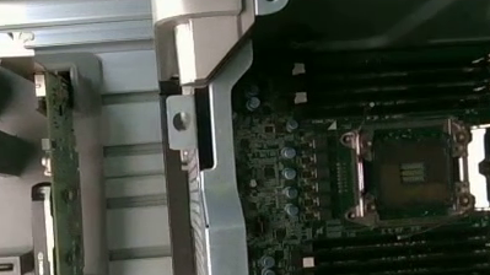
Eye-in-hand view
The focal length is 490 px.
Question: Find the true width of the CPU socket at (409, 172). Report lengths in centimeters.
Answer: 8.4 cm

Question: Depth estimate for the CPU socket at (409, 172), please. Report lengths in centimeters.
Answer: 35.4 cm

